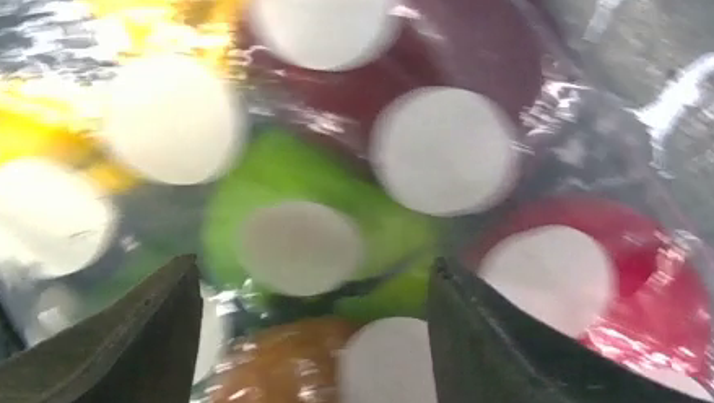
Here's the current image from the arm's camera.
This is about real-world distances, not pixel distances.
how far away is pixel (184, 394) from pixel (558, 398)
7.6 cm
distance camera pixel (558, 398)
7.7 cm
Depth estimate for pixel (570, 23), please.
24.0 cm
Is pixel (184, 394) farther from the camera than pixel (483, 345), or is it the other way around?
pixel (184, 394)
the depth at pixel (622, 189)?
24.6 cm
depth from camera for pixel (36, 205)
15.2 cm
